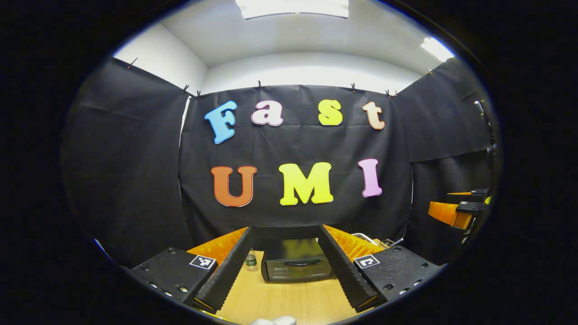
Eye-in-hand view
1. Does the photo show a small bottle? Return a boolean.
true
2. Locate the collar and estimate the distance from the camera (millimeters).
no collar in this image
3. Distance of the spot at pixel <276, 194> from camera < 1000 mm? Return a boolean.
true
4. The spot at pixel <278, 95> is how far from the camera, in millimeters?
865
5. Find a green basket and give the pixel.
not in view
